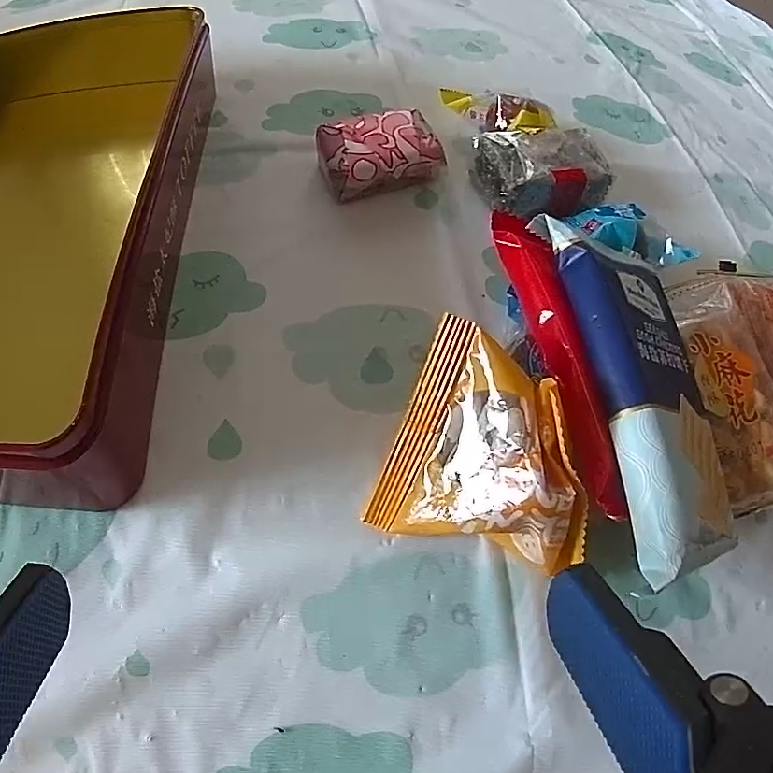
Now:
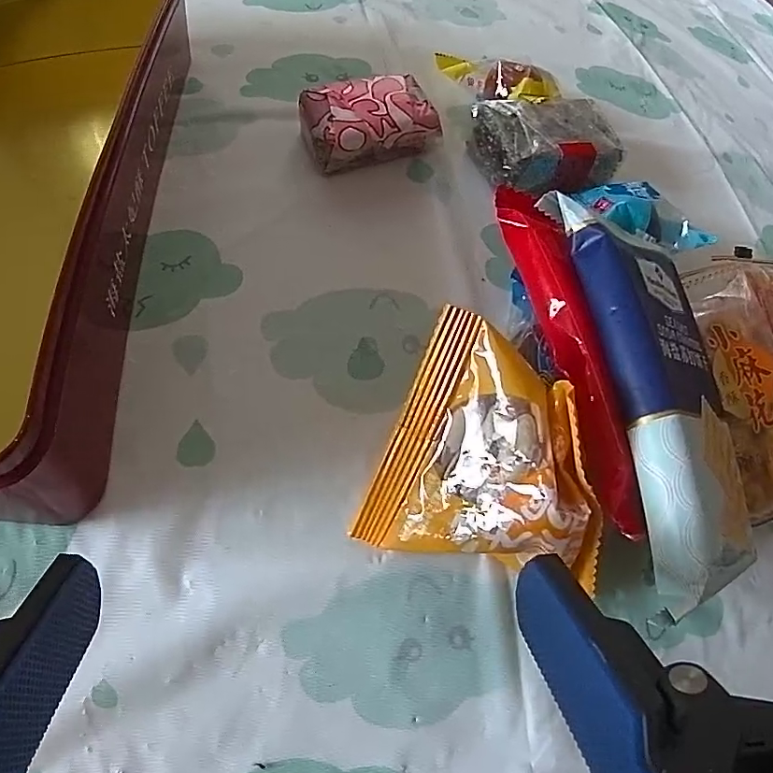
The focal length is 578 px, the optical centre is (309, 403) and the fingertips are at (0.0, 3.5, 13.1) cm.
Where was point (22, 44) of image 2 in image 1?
[57, 76]
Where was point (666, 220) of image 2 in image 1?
[652, 237]
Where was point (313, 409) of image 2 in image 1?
[329, 409]
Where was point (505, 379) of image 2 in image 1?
[496, 376]
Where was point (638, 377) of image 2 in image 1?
[618, 376]
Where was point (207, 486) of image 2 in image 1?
[234, 477]
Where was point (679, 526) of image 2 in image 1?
[656, 506]
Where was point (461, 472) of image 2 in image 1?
[459, 460]
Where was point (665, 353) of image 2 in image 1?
[643, 355]
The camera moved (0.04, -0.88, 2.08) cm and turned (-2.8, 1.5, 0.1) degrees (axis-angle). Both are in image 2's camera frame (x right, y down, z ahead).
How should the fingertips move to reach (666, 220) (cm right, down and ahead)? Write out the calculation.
Match in image 1: (652, 237)
Lens distortion: too large to triangulate
Depth by eye ≈ 17.7 cm
Right of the camera ≈ 13.3 cm
Down from the camera ≈ -6.8 cm
Offset = (right, down, depth) - fingertips = (13.3, -6.8, 17.7) - (0.0, 3.5, 13.1) = (13.3, -10.3, 4.6) cm
Would closing now pinch that exact spot? no
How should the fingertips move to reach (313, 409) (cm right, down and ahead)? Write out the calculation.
Match in image 1: (329, 409)
Lens distortion: small
Without the rotation = (329, 409) rotated by (2.8, -1.5, -0.1) degrees = (314, 381)
Parallax in y = 381 - 409 = -28 px
Pixels from centre = 381 - 403 = -22 px
Depth = (focal length · move down - pixels from centre · move ahead) / parallax = (578 · (-0.88) - (-22) · 2.08) / (-28) = (-508.64 - (-45.76)) / (-28) = -462.88 / (-28) = 16.5 cm
Right of the camera = (x - centre x) · depth / focal length = (313 - 309) · 16.5 / 578 = 0.1 cm
Down from the camera = (y - centre y) · depth / focal length = (409 - 403) · 16.5 / 578 = 0.2 cm
Offset = (right, down, depth) - fingertips = (0.1, 0.2, 16.5) - (0.0, 3.5, 13.1) = (0.1, -3.3, 3.4) cm
Would closing now pinch that exact spot? no
